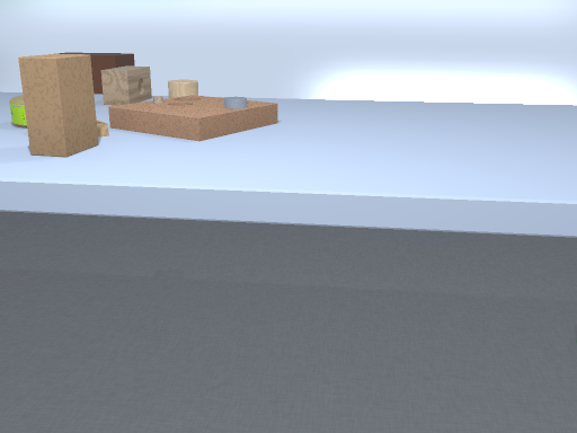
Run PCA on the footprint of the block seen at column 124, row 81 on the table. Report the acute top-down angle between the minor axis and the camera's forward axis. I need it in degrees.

81

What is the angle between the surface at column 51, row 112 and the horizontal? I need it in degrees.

90

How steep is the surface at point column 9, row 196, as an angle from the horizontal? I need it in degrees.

90

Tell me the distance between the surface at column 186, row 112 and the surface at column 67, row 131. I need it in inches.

6

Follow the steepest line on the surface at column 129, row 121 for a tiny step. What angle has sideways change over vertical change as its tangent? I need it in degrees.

0

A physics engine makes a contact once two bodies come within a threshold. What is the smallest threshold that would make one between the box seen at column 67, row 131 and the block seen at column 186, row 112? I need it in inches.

3

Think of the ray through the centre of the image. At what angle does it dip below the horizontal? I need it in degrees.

18

